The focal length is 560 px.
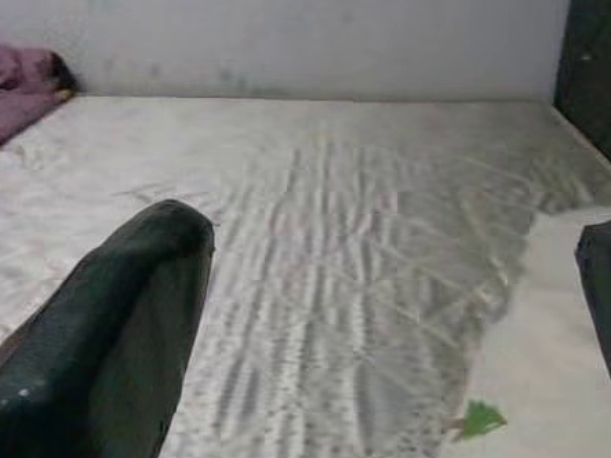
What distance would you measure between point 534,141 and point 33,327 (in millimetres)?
1204

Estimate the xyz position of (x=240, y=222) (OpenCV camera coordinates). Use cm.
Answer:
(-10.0, -1.0, 89.9)

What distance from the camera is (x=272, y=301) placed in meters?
0.73

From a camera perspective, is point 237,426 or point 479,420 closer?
point 479,420

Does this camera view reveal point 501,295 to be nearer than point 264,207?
Yes

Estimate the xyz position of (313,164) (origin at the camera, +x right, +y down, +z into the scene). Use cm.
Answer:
(1.7, -12.2, 107.4)

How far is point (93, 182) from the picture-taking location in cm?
103.8

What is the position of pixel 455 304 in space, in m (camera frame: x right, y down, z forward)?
(0.193, 0.097, 0.714)

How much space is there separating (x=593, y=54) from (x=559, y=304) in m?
0.83

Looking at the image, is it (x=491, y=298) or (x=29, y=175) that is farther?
(x=29, y=175)

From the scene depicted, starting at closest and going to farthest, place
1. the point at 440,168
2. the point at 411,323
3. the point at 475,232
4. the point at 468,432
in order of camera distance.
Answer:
the point at 468,432, the point at 411,323, the point at 475,232, the point at 440,168

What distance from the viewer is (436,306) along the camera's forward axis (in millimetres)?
710

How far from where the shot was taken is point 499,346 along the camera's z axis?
0.50m

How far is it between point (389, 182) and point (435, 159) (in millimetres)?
141

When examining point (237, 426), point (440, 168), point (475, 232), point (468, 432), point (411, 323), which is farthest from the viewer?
point (440, 168)

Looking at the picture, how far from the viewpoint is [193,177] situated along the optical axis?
1046 mm

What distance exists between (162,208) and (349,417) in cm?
51.9

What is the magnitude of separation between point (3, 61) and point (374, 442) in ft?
4.25

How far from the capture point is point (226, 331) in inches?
26.97

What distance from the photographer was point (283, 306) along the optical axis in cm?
71.9

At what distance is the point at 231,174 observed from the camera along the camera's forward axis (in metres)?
1.05

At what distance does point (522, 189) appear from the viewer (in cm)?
96.8

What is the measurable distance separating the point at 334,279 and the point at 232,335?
0.537ft
